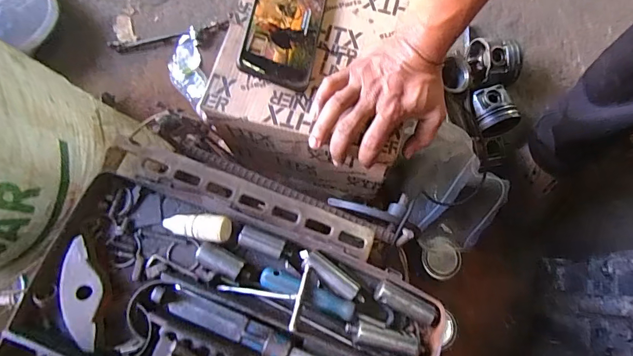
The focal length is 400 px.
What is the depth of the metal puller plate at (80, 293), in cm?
35.7
